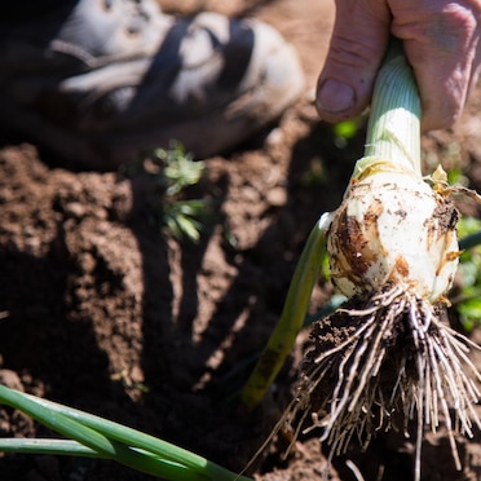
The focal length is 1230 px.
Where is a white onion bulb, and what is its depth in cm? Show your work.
Position in the image: (393, 237)
Endpoints: (331, 221), (458, 254)
Apparent size = √((458 - 331)² + (254 - 221)²) = 131 px
True size ≈ 7.0 cm
Depth = focal length × true size / apparent size = 1230 × 7.0 / 131 = 65.7 cm
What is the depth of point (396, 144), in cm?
70.4
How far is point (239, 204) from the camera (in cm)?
89.6
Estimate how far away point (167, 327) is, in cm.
81.0
